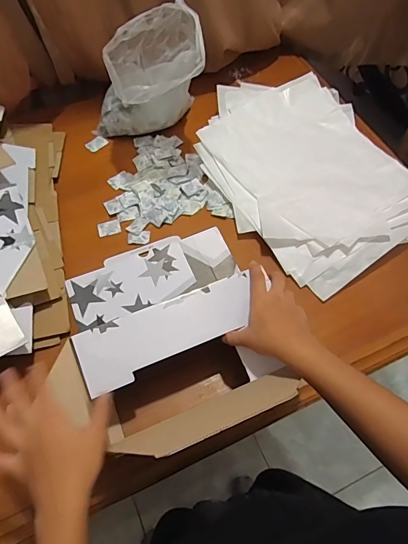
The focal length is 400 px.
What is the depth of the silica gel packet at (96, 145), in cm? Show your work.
Edge pixels: (88, 150), (105, 138)
Actual size ≈ 4.4 cm
Apparent size = √((105 - 88)² + (150 - 138)²) = 21 px
Distance = focal length × actual size / apparent size = 400 × 4.4 / 21 = 83.8 cm
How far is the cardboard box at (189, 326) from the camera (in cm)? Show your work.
Edge pixels: (51, 387), (250, 295)
Actual size ≈ 32.8 cm
Apparent size = √((250 - 51)² + (387 - 295)²) = 219 px
Distance = focal length × actual size / apparent size = 400 × 32.8 / 219 = 59.9 cm
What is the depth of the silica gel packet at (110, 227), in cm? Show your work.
Edge pixels: (97, 231), (120, 225)
Actual size ≈ 4.3 cm
Apparent size = √((120 - 97)² + (231 - 225)²) = 24 px
Distance = focal length × actual size / apparent size = 400 × 4.3 / 24 = 71.7 cm
